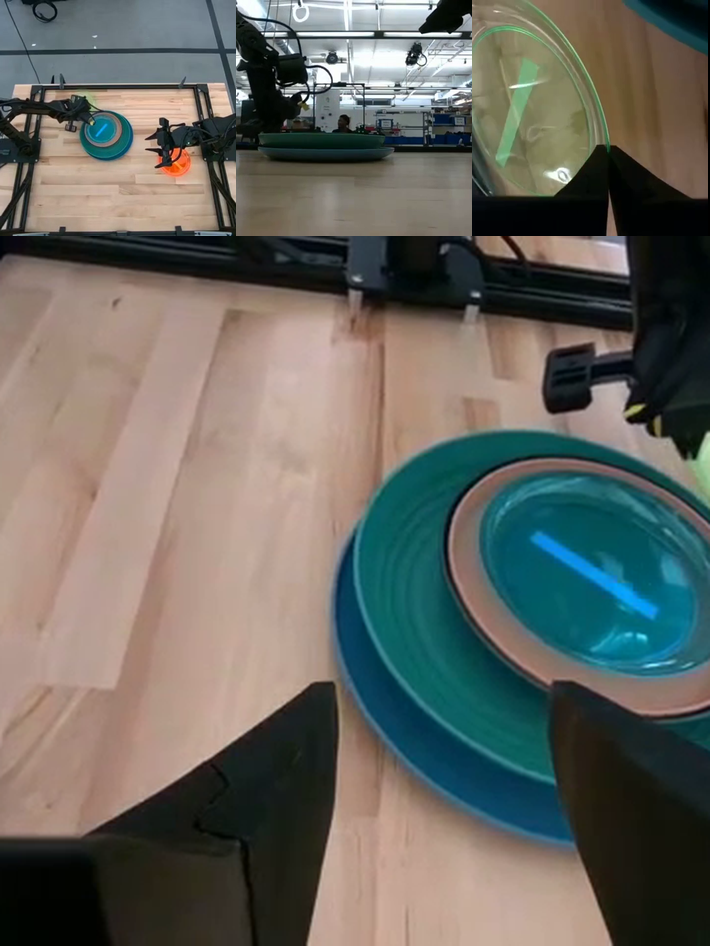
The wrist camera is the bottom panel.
With respect to the fingers, the blue plate @ (456, 769) is located on the right.
With respect to the fingers, the tan plate @ (505, 651) is located on the right.
With respect to the fingers, the cyan plate @ (609, 572) is located on the right.
The forward distance from the fingertips along the gripper's pointing direction to the tan plate @ (505, 651) is 0.193 meters.
The side offset from the fingertips to the teal plate @ (407, 582) works out to 0.002 meters left.
In the eye-in-hand camera, the up/down gap between the gripper's aim and the blue plate @ (456, 769) is 0.129 meters down.
